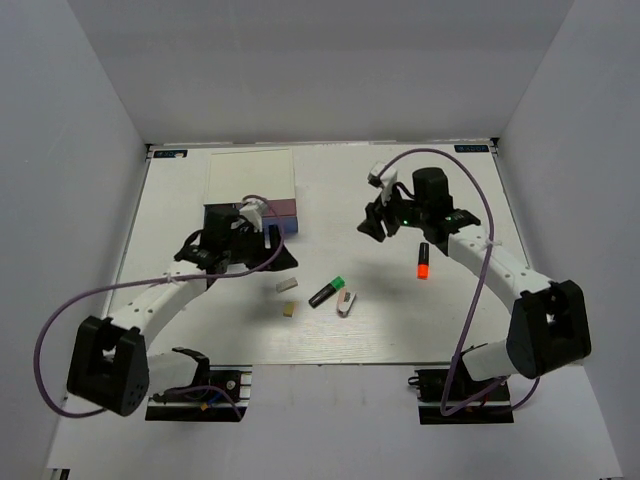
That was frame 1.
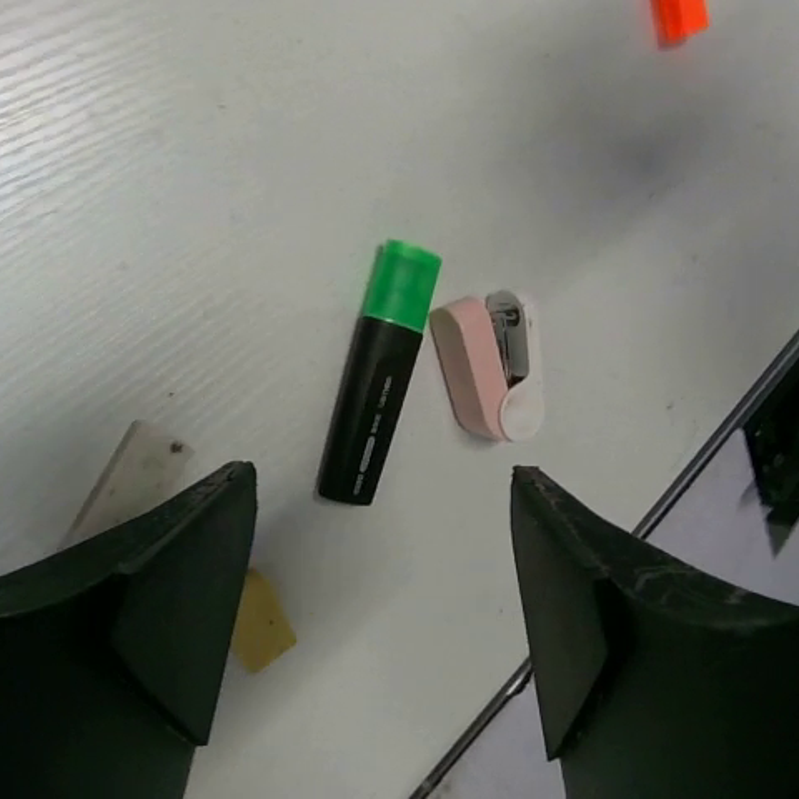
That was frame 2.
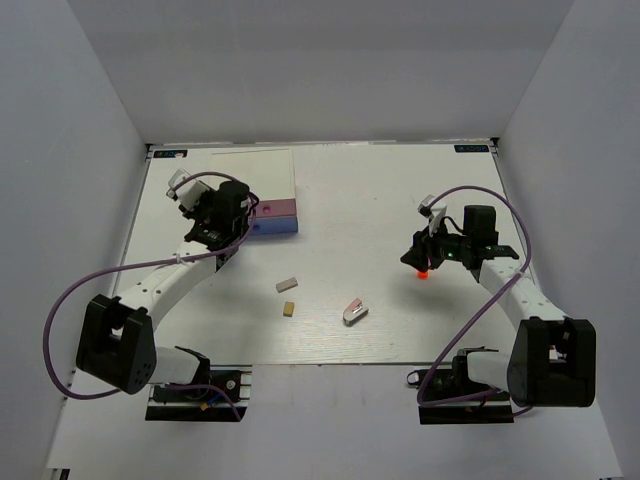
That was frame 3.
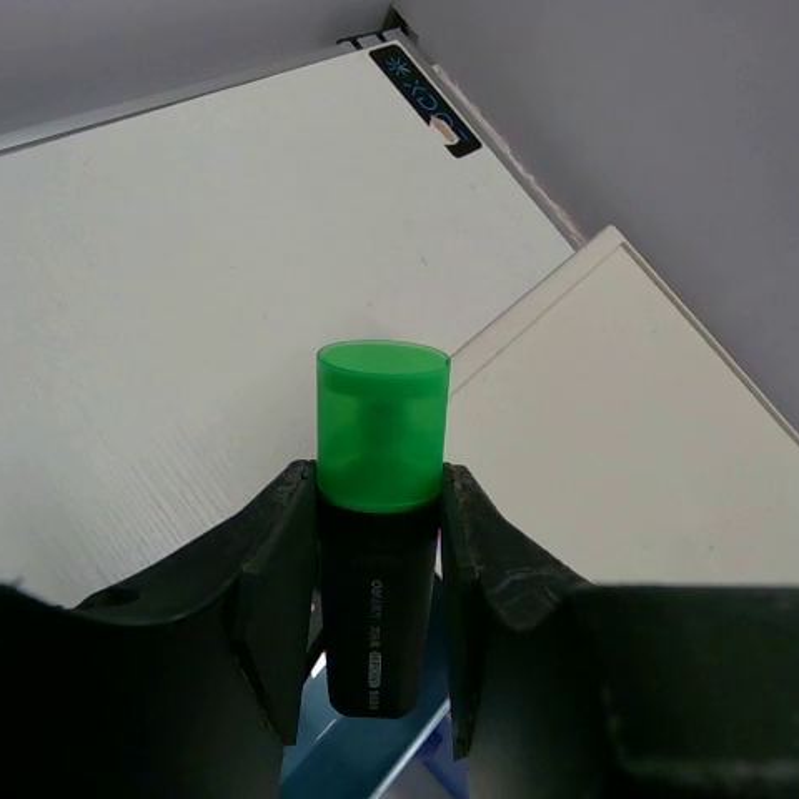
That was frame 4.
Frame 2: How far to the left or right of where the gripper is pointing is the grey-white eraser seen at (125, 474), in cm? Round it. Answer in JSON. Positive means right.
{"right_cm": -9}
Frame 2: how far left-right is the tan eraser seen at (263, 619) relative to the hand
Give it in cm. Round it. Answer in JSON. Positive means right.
{"right_cm": -5}
